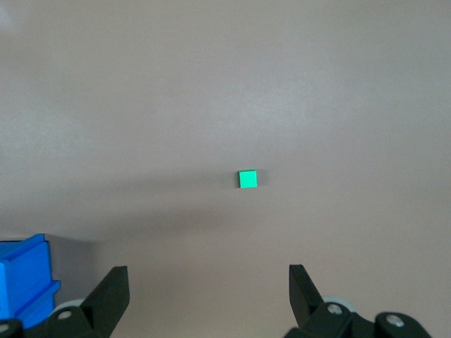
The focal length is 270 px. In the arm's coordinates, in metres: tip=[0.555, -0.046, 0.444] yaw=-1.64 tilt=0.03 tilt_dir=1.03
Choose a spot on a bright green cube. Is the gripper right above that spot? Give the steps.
Bright green cube: pixel (248, 176)
Spot straight below the gripper: (225, 175)
Offset right in the image ≈ 0.049 m
Offset up in the image ≈ 0.003 m
Image right, in the arm's axes = (cos(yaw), sin(yaw)) = (cos(-1.64), sin(-1.64)) = (-0.069, -0.998)
Image up, in the arm's axes = (-sin(yaw), cos(yaw)) = (0.998, -0.069)
Move = offset right × image right + offset up × image up = 0.049 × (-0.069, -0.998) + 0.003 × (0.998, -0.069) = (0.000, -0.049) m
New position = tip + move = (0.555, -0.046) + (0.000, -0.049) = (0.555, -0.095) m
Length of the move = √(0.000² + (-0.049)²) = 0.049 m
Lined up (within 0.02 m)? 0.049 ≥ 0.02, so no
